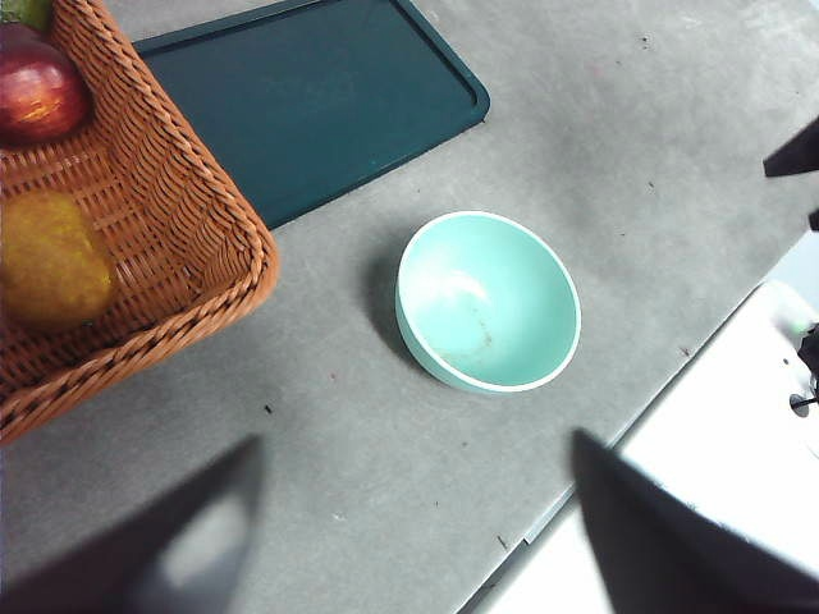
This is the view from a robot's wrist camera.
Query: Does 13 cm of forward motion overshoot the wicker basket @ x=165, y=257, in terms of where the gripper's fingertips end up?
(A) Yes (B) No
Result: B
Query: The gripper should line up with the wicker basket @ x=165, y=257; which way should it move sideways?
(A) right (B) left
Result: B
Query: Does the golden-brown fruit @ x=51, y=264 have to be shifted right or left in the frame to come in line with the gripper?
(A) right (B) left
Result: A
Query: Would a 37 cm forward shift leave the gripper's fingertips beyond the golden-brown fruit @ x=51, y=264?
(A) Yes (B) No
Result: A
